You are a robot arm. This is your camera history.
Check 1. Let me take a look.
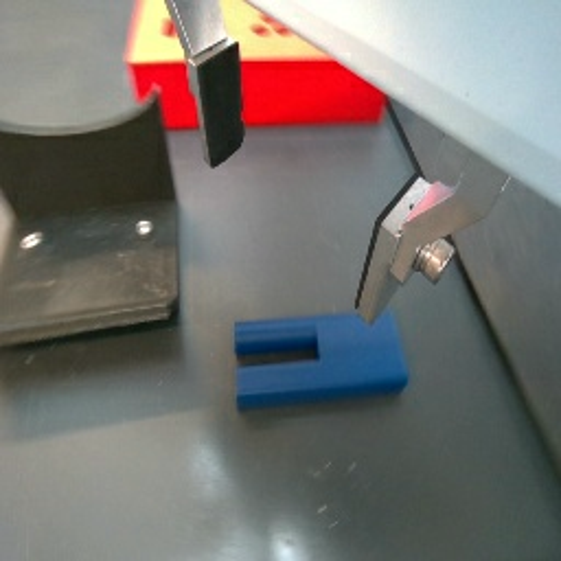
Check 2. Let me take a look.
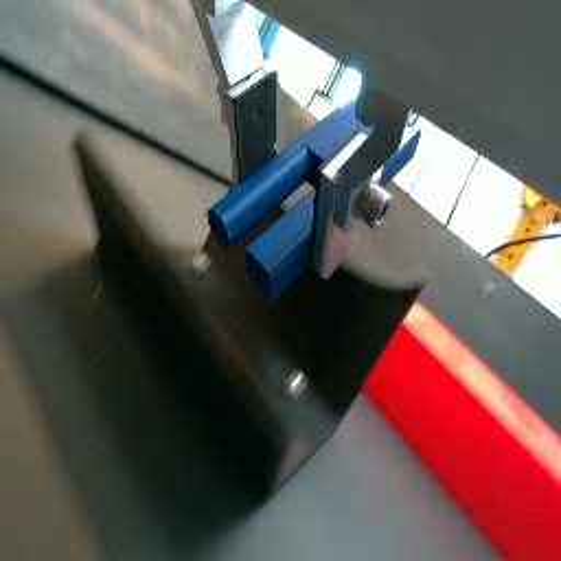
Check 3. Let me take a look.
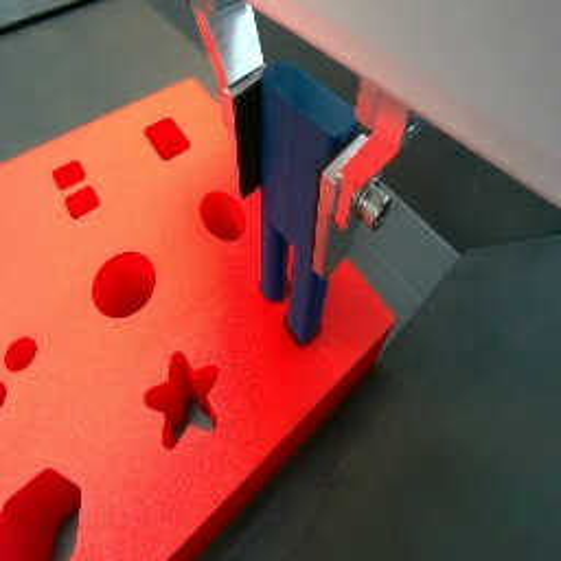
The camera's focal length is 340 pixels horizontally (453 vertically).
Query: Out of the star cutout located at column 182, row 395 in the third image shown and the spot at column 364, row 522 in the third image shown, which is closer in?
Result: The spot at column 364, row 522 in the third image shown
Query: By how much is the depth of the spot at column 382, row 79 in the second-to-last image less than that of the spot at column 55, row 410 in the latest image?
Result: 9.3 centimetres
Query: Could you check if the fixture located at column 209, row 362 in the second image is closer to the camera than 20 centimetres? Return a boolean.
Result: True
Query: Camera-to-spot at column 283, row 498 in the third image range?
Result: 18.1 centimetres
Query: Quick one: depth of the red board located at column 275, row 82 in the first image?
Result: 30.0 centimetres
